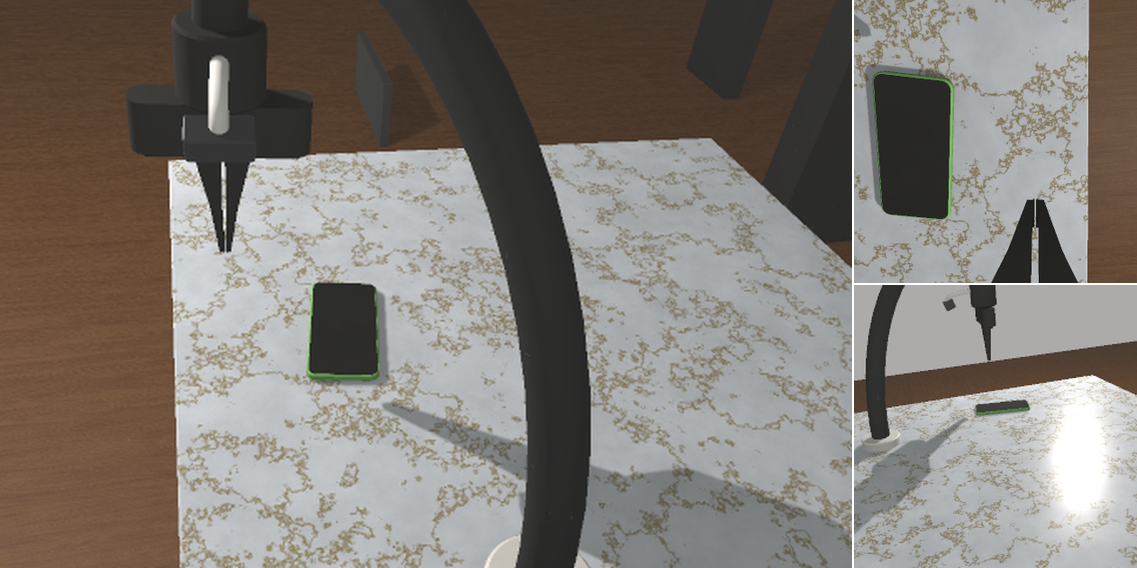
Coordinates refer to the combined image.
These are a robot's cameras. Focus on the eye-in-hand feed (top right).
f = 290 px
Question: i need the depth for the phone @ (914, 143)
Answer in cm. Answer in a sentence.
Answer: Along the camera's viewing axis, the phone @ (914, 143) is 28.8 cm out.

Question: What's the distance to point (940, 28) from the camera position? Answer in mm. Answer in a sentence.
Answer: Looking through the camera, point (940, 28) is about 260 mm away.

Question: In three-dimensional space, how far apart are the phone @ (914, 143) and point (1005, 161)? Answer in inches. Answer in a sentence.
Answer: The Euclidean distance from the phone @ (914, 143) to point (1005, 161) measures 3.6 in.

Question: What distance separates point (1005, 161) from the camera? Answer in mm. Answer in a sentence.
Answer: From the viewpoint of this photo, point (1005, 161) is 294 mm away.

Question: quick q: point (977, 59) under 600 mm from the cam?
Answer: Yes

